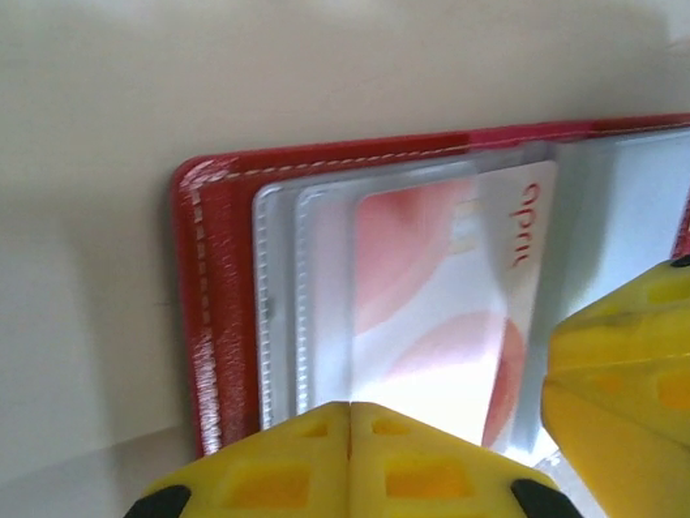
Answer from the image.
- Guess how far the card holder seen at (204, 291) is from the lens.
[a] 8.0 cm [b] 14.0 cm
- a
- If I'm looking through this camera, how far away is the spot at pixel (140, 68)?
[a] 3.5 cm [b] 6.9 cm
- b
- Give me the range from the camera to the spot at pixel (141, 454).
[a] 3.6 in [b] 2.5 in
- a
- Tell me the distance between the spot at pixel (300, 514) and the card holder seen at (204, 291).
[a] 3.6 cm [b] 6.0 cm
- a
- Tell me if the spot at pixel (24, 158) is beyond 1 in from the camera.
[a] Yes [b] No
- a
